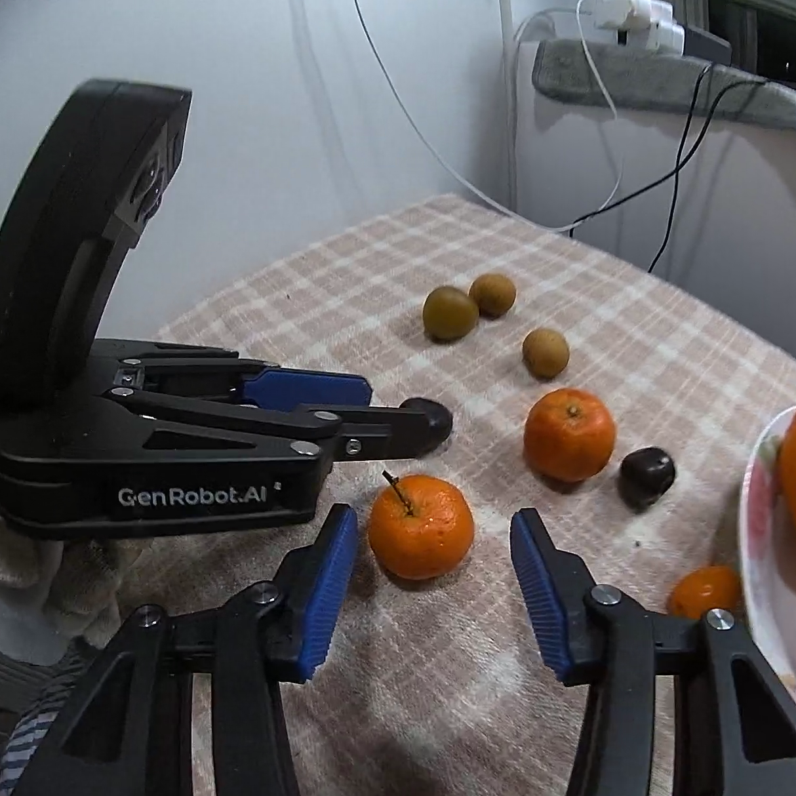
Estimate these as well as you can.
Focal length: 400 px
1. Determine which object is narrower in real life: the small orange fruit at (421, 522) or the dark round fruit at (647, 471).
The dark round fruit
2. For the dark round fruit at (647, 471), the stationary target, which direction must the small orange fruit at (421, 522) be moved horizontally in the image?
Right
